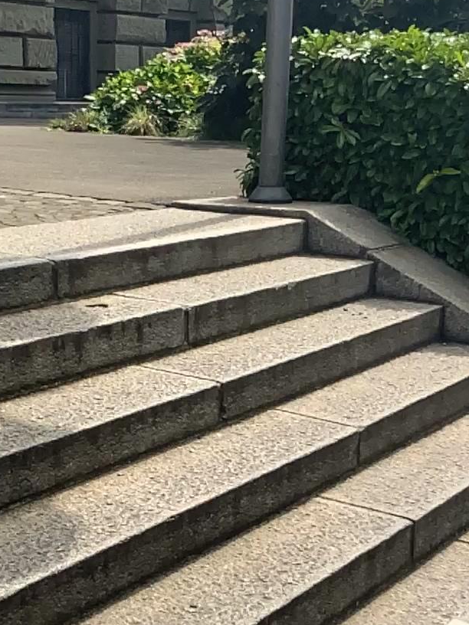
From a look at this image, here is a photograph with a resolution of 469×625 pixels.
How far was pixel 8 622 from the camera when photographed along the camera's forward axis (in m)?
2.41

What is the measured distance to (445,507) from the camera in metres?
3.46

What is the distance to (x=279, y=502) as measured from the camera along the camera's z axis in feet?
10.8

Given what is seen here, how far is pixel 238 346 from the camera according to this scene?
4.02 metres

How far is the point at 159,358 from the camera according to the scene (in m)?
3.74

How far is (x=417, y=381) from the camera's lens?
165 inches

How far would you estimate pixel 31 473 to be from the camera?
3010mm
